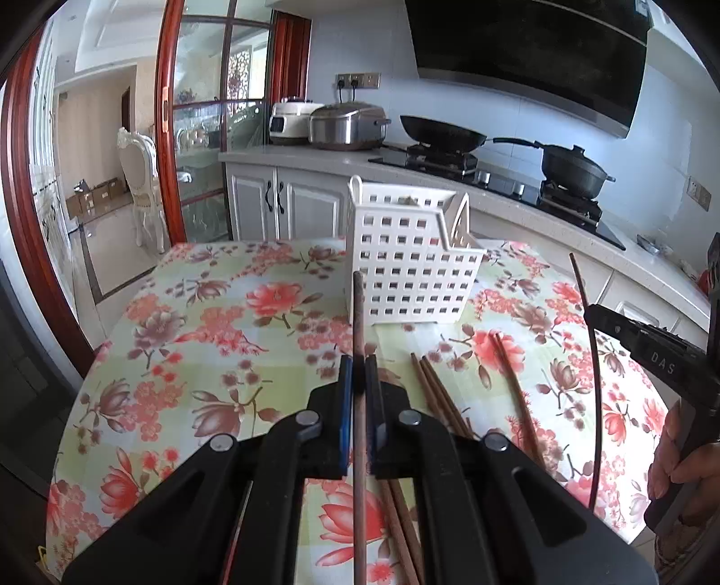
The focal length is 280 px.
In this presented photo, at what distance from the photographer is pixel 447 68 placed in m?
0.793

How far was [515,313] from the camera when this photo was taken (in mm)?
372

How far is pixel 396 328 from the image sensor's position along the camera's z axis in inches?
12.98

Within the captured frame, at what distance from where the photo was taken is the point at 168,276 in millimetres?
381

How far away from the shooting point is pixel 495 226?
24.06 inches

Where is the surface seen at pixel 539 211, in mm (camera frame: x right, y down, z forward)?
(453, -212, 567)

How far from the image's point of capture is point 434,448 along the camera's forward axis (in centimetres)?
6.1

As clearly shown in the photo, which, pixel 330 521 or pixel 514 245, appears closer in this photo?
pixel 330 521

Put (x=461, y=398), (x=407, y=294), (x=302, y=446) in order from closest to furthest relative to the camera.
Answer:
(x=302, y=446) < (x=461, y=398) < (x=407, y=294)

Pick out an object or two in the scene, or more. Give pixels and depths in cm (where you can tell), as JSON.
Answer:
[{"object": "floral table", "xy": [216, 325], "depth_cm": 30.7}, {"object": "brown wooden chopstick", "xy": [357, 316]}, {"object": "red-framed glass door", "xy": [173, 134]}, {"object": "rice cooker", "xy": [348, 125], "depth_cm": 93.6}, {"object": "frying pan", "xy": [443, 132], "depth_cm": 71.8}, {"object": "white perforated basket", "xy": [407, 265], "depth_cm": 28.0}]

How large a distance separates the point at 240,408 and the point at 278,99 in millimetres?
1654

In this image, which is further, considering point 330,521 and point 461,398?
point 461,398

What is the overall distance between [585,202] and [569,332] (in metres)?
0.547

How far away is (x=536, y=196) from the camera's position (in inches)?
27.82

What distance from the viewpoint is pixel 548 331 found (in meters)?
0.341

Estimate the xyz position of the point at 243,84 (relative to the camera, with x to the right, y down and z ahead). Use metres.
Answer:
(-0.634, -1.158, 1.094)

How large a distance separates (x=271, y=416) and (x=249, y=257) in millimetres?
300

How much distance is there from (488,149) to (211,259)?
113.2 centimetres
